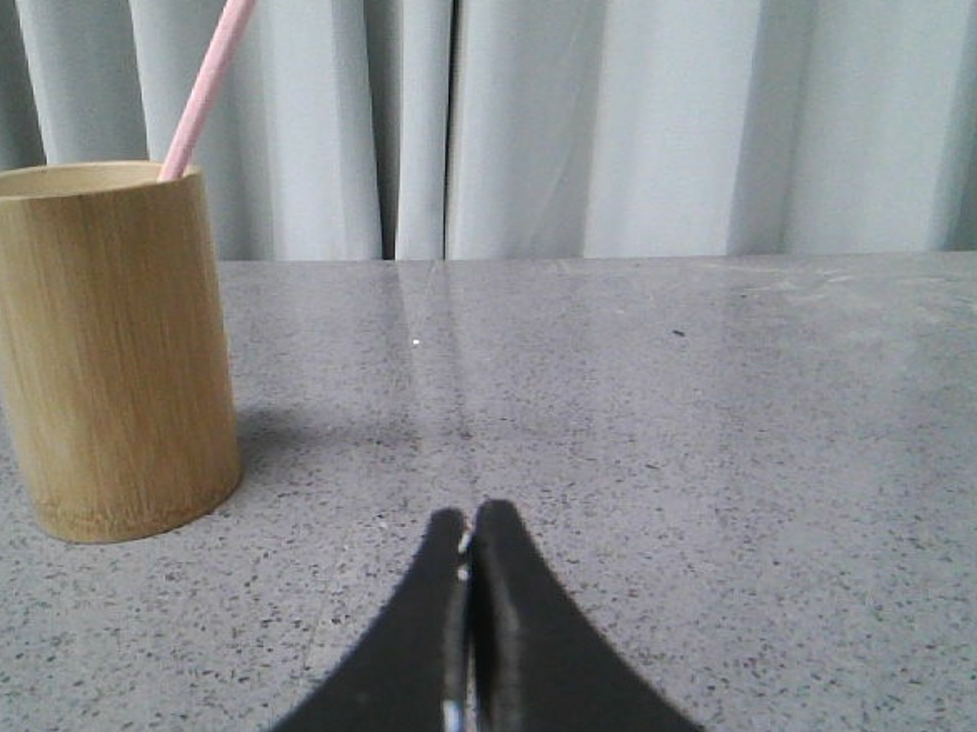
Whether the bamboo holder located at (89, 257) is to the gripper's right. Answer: no
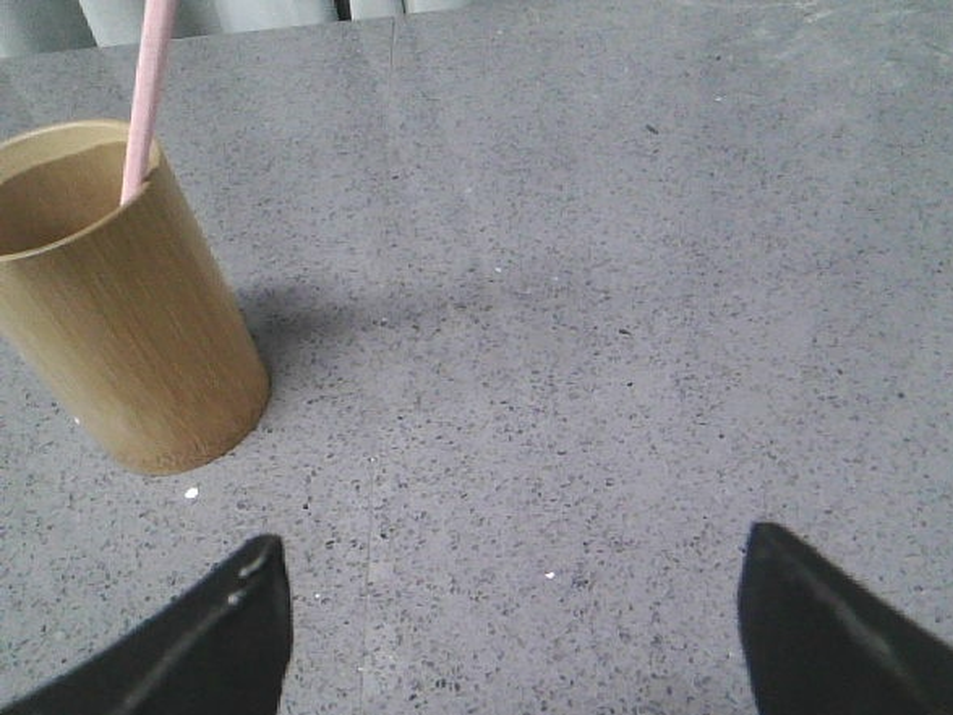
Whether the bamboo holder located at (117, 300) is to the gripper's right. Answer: no
